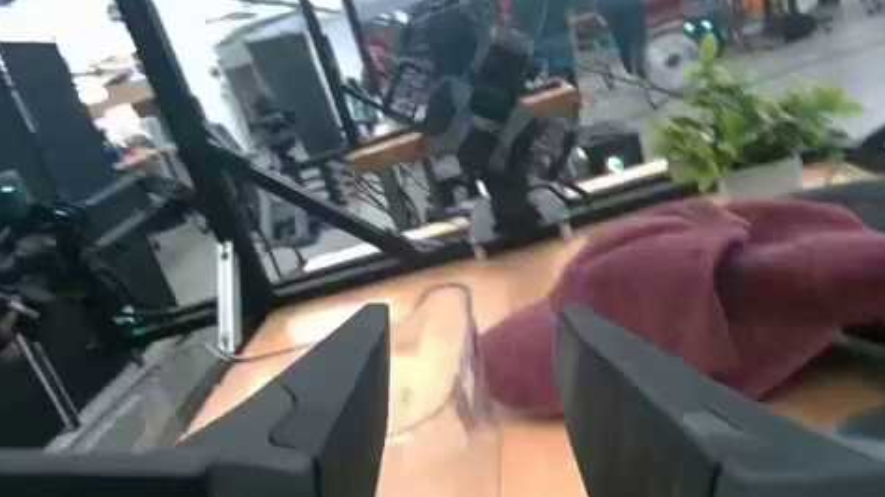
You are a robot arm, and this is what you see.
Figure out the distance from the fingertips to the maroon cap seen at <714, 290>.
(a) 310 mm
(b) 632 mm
(a)
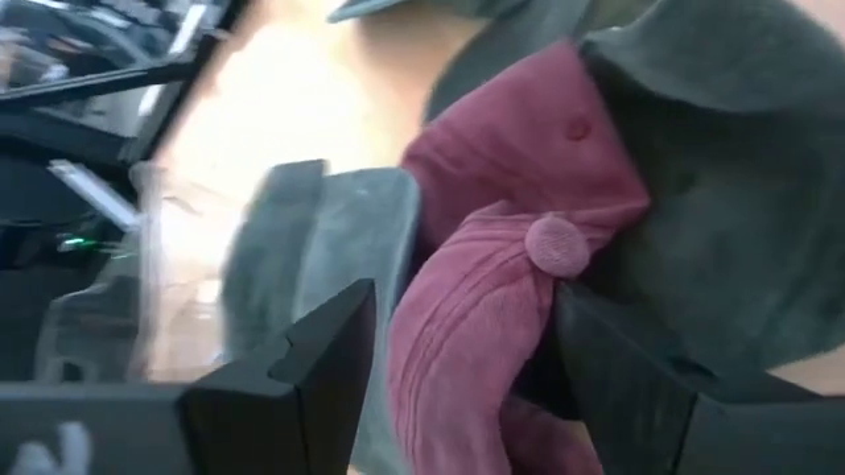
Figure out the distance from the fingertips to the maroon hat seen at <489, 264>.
15 mm
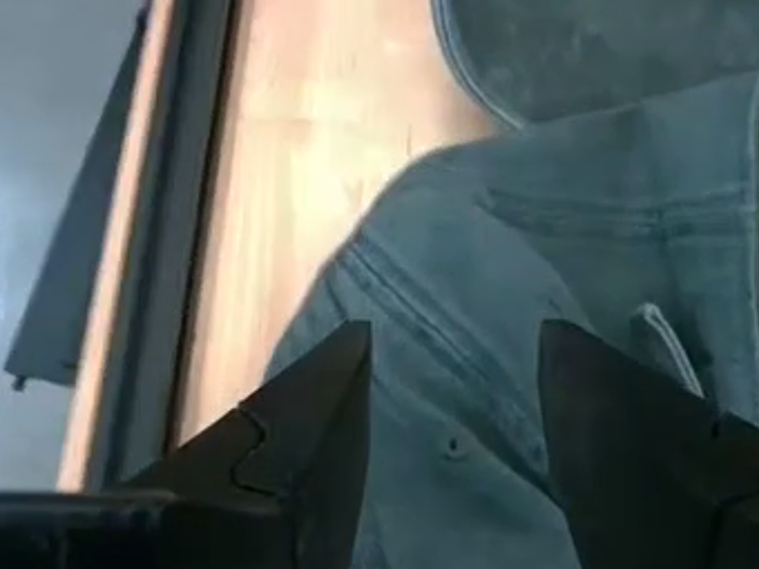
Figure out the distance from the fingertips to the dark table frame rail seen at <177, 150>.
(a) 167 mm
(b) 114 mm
(a)
